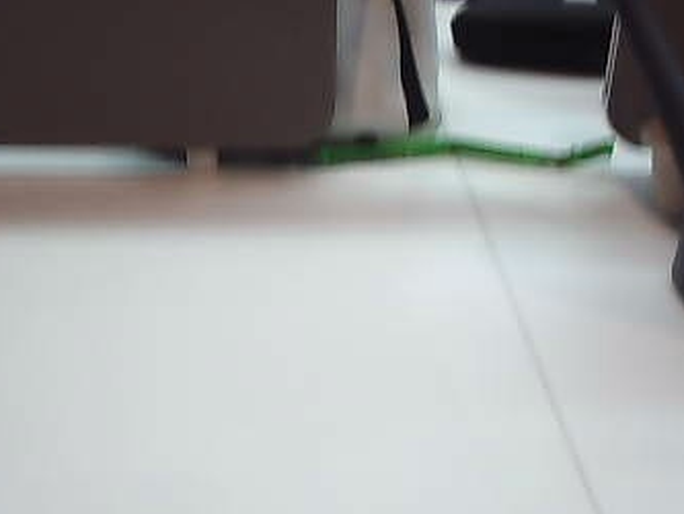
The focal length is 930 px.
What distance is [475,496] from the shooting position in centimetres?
37.5

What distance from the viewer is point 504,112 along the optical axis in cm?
87.1

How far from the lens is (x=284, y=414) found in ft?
1.396

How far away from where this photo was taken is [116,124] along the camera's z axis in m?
0.688

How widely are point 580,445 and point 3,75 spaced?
483 millimetres

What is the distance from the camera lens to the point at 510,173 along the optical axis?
71.6 centimetres

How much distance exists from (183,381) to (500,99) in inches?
21.72

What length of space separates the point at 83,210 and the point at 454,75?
0.480 metres

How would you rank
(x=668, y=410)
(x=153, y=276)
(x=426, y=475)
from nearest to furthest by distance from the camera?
1. (x=426, y=475)
2. (x=668, y=410)
3. (x=153, y=276)

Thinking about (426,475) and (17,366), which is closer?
(426,475)

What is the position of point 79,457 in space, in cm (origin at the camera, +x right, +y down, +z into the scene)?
(-11.3, 8.6, 39.4)

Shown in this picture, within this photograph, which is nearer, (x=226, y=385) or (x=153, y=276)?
(x=226, y=385)

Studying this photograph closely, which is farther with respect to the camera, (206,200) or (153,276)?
(206,200)

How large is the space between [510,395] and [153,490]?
6.86 inches

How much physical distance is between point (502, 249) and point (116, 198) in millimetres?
274

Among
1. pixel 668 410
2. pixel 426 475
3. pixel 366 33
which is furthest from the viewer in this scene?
pixel 366 33

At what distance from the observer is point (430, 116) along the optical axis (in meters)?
0.768

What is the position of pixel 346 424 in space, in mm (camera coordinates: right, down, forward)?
(2, 76, 418)

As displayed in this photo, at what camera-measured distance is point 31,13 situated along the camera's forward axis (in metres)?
0.653

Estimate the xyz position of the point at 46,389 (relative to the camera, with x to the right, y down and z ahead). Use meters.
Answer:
(-0.141, 0.063, 0.440)

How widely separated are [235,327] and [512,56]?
24.06 inches

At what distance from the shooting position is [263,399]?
436 mm

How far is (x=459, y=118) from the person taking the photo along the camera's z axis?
2.791 ft
